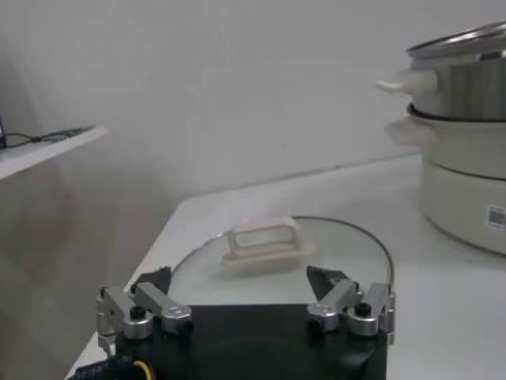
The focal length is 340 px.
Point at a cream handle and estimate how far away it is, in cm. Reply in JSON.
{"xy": [412, 82], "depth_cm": 36.6}
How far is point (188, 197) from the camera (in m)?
0.802
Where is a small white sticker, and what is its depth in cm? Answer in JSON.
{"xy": [498, 213], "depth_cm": 33.4}
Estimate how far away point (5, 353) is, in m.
1.076
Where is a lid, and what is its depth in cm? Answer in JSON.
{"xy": [206, 284], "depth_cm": 43.9}
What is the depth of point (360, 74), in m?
0.660
